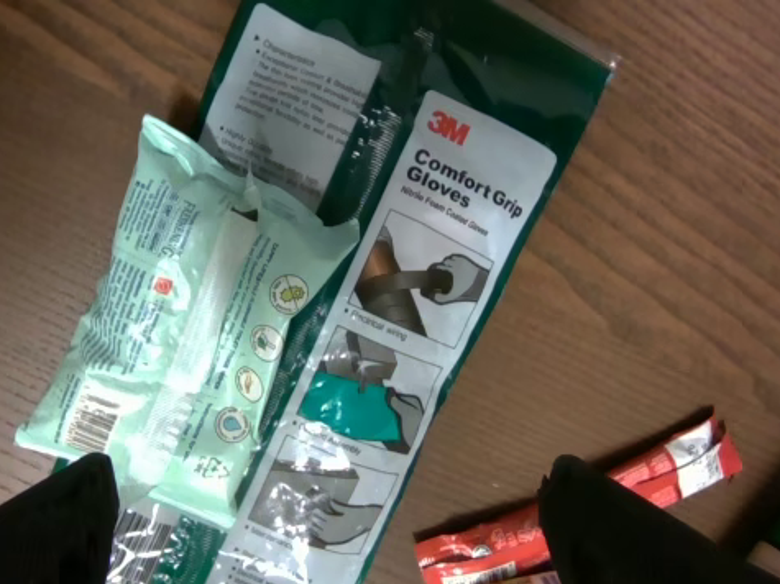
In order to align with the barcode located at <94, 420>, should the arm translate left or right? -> left
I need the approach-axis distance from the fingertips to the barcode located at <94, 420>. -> 7.4 cm in the pointing direction.
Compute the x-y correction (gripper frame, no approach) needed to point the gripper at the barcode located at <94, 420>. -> It's 7.9 cm to the left and 4.7 cm down.
